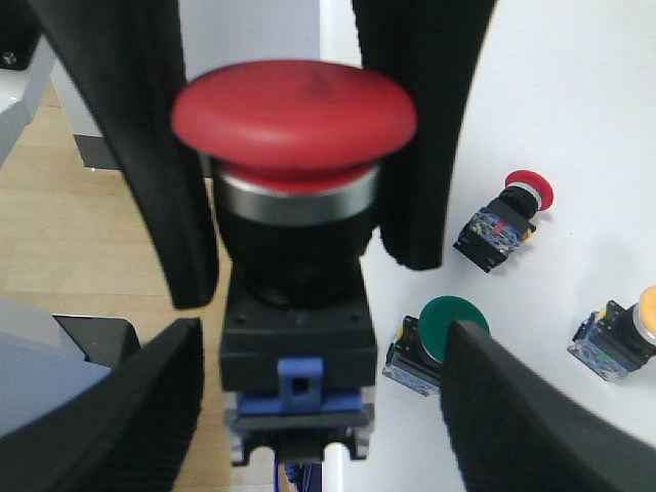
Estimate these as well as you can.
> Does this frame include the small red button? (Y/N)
Y
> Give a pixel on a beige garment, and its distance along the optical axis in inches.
not found
